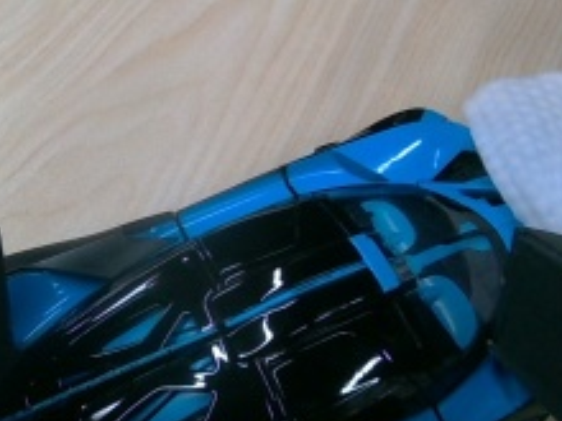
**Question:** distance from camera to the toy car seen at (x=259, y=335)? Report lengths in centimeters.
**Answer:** About 8.8 cm.

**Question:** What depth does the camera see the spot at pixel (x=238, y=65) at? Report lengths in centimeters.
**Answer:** About 17.2 cm.

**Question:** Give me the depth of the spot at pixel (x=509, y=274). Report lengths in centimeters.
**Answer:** About 8.9 cm.

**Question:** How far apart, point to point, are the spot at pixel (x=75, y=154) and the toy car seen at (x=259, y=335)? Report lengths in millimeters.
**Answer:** About 86 mm.

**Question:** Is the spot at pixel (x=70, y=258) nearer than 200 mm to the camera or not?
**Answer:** Yep.

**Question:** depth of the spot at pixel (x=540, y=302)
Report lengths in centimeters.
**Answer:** About 8.4 cm.

